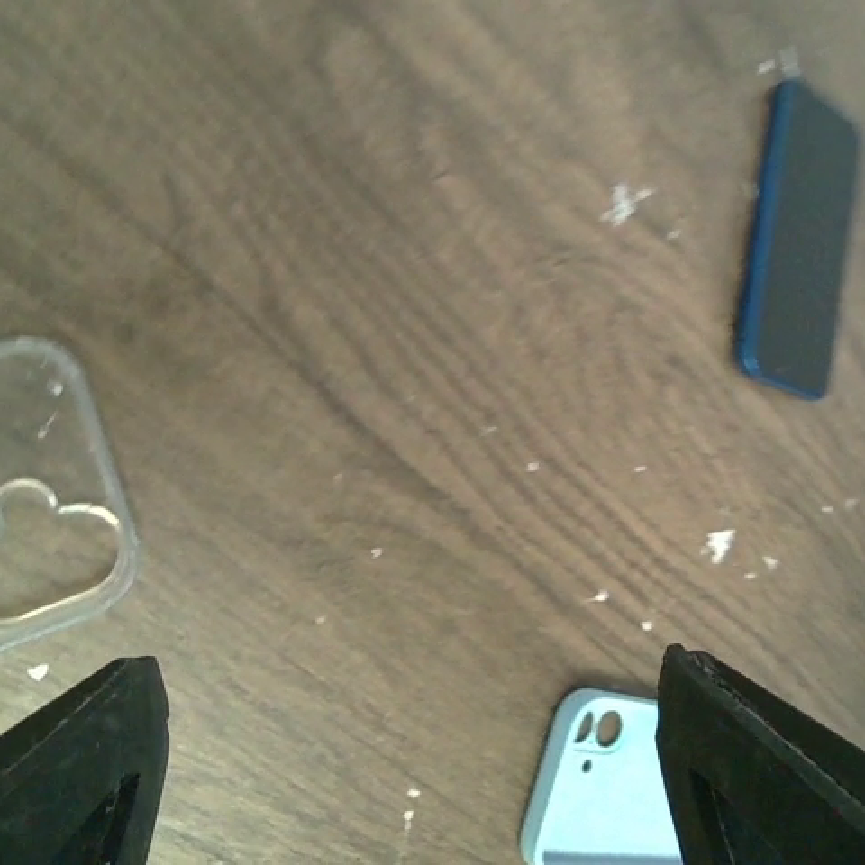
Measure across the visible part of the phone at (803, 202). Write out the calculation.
Real size ~ 14.4 cm
Edges: (779, 385), (818, 96)
Size in the image = sqrt((818 - 779)**2 + (385 - 96)**2) = 292 px
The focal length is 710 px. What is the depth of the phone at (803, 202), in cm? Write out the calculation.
Distance from the camera = focal length * real size / size in the image = 710 * 14.4 / 292 = 35.0 cm
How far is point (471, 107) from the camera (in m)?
0.253
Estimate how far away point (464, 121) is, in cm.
25.2
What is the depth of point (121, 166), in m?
0.198
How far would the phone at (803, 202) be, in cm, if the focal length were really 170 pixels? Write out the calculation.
Distance from the camera = focal length * real size / size in the image = 170 * 14.4 / 292 = 8.4 cm
